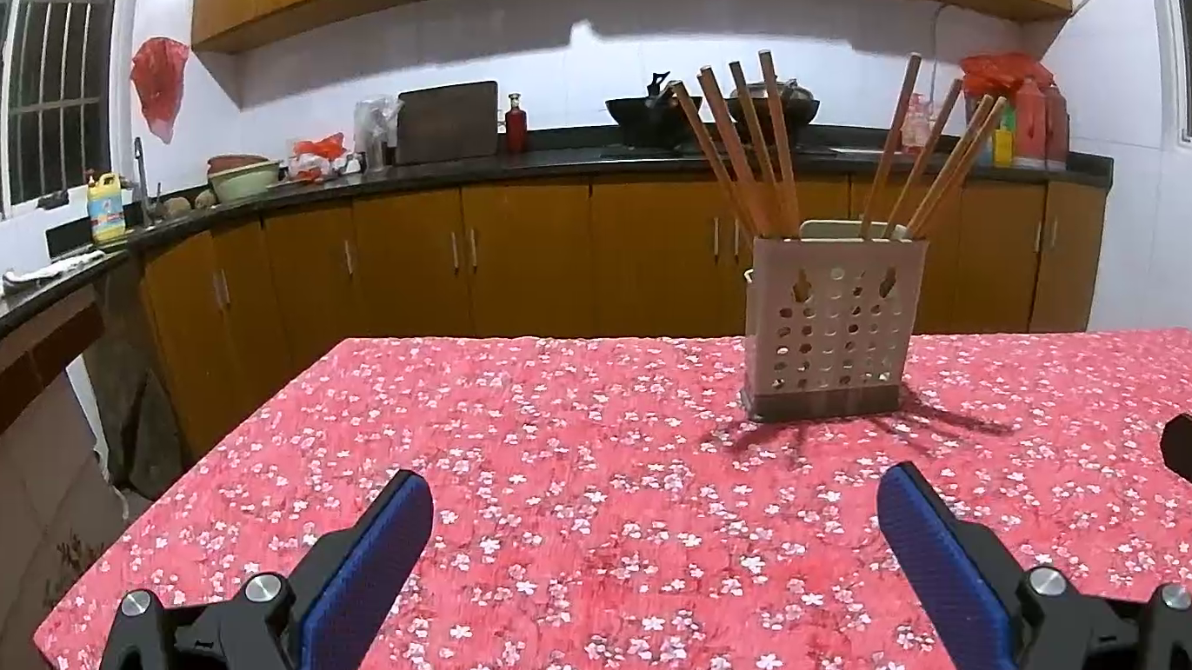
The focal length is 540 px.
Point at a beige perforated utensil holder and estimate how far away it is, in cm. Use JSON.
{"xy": [833, 299], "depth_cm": 36.8}
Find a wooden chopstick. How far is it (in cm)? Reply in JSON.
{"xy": [795, 221], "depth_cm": 34.3}
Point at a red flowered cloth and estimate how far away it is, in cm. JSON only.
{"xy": [659, 648], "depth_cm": 21.0}
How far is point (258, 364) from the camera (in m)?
1.403
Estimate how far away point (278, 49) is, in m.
1.722
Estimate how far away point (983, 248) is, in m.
1.541
